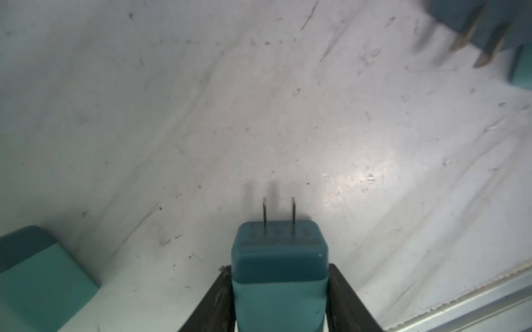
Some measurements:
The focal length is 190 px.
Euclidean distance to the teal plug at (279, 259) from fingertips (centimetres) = 2.9
